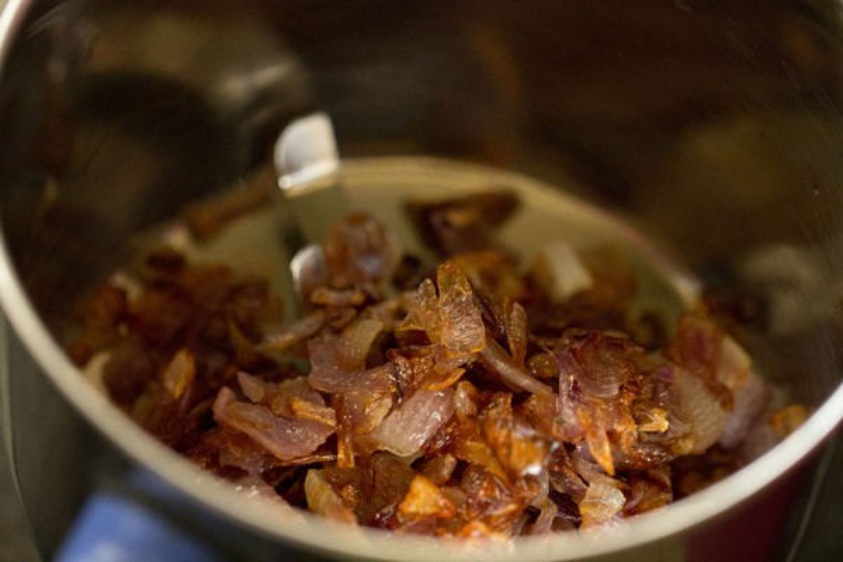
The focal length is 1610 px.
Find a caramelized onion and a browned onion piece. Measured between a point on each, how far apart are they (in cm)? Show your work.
Caramelized onion: at (415, 422), depth ≈ 20.2 cm
Browned onion piece: at (270, 427), depth ≈ 20.3 cm
Gap in the image plane ≈ 1.8 cm
Depth gap = 20.3 − 20.2 = 0.1 cm
Distance = √(gap in the image plane² + depth gap²) = √(1.8² + 0.1²) = 1.8 cm
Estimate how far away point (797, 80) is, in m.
0.23
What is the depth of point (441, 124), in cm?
26.7
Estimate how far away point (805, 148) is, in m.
0.23
